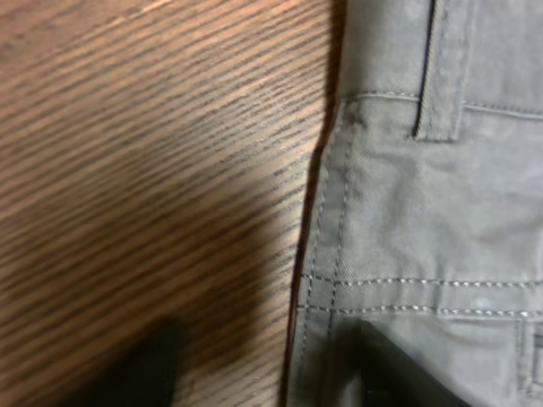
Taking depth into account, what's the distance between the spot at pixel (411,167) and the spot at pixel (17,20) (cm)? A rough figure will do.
11 cm
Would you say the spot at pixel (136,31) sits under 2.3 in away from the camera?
no
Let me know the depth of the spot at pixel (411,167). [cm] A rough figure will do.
Estimated at 10 cm.
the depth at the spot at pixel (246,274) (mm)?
It's 106 mm away.
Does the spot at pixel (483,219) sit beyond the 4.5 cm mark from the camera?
yes
